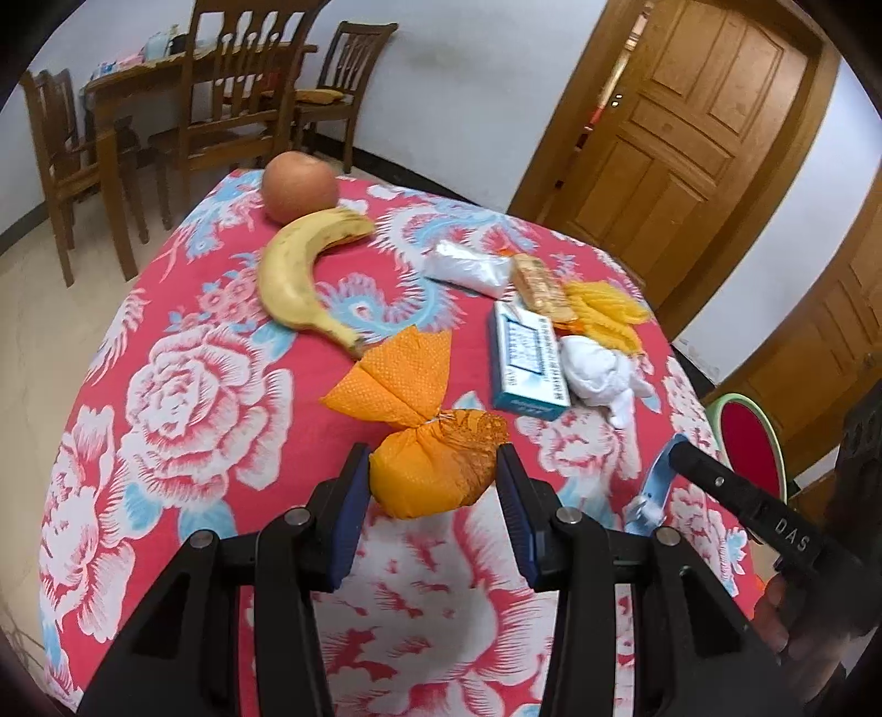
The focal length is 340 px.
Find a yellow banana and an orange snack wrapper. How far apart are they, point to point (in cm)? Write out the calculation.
Yellow banana: at (286, 289), depth ~ 18.9 cm
Orange snack wrapper: at (439, 464), depth ~ 11.3 cm
Difference across the image ~ 12.3 cm
Depth difference = 18.9 - 11.3 = 7.6 cm
Straight-line distance = sqrt(difference across the image**2 + depth difference**2) = sqrt(12.3**2 + 7.6**2) = 14.5 cm
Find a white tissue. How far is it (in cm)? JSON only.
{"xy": [601, 376], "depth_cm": 21.0}
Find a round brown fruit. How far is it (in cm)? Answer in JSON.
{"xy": [298, 185], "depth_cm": 23.7}
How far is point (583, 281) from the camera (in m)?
0.384
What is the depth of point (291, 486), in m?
0.148
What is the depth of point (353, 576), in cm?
13.1
